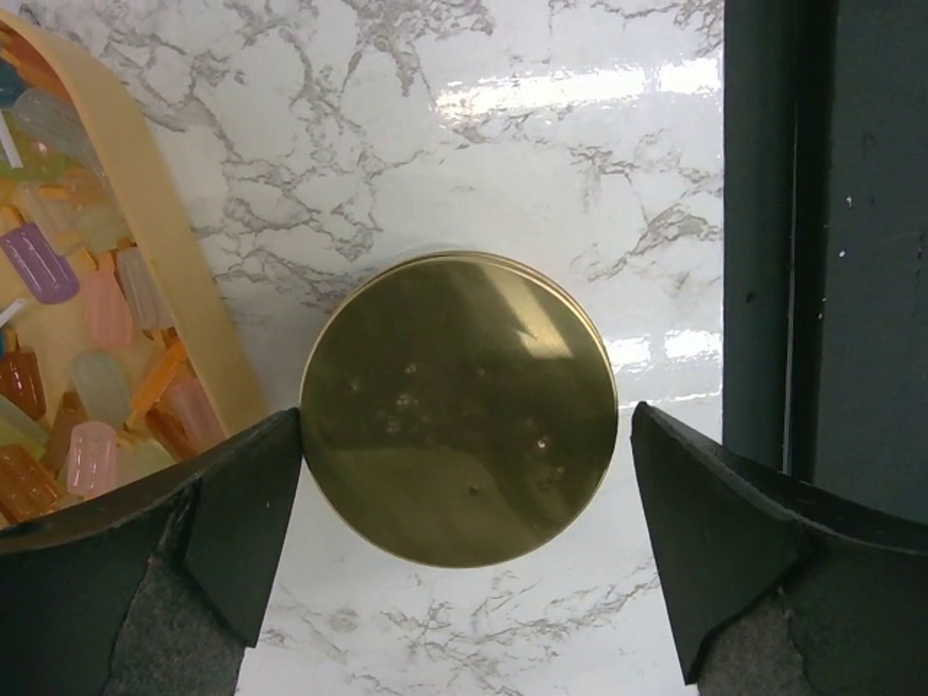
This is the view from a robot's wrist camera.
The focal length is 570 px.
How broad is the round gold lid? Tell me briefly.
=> I'd estimate 7.7 centimetres.
